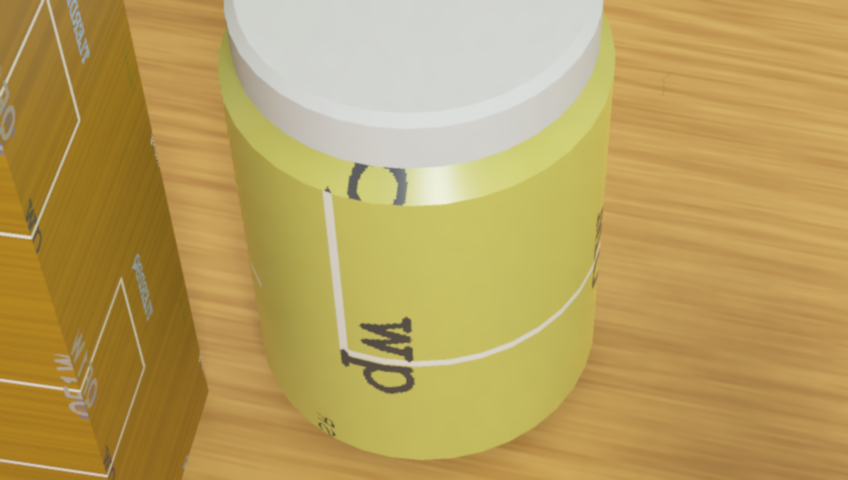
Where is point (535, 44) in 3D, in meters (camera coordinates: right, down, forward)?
(0.021, -0.036, 0.332)

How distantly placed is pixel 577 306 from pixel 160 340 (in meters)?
0.090

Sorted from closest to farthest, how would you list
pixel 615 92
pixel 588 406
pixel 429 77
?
pixel 429 77 < pixel 588 406 < pixel 615 92

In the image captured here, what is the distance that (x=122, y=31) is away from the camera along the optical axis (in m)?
0.326

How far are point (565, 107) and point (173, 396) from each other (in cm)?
11.5

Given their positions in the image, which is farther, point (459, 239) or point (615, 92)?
point (615, 92)

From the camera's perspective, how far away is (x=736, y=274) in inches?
17.44

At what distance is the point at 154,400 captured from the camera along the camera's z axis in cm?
37.9

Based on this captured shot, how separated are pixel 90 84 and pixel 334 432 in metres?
0.124

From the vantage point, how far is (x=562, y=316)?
1.263 feet

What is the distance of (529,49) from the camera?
0.331 metres

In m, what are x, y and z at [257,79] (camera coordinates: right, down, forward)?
(-0.031, -0.030, 0.333)

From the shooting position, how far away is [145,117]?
1.139 ft

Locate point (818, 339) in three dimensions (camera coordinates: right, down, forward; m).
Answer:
(0.095, 0.024, 0.430)

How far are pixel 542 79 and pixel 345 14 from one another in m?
0.040

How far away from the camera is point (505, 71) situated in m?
0.328

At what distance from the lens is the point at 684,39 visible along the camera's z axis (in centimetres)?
49.4

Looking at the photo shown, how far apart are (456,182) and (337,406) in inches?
3.27

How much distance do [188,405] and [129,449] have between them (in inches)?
1.71

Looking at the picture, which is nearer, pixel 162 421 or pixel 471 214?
pixel 471 214

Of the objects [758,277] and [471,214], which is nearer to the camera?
[471,214]

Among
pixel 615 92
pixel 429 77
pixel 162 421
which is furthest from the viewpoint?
pixel 615 92

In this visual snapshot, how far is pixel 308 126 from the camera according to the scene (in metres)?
0.330
